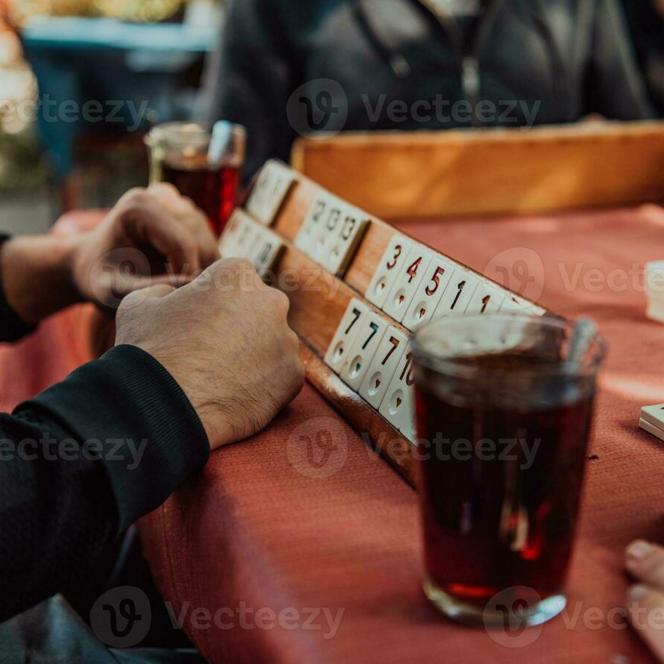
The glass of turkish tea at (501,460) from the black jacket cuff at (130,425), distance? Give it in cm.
~18.4 cm.
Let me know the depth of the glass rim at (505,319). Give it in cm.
~61.7 cm.
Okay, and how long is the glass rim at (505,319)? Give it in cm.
~8.0 cm.
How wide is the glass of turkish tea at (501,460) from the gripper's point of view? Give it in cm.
~6.7 cm.
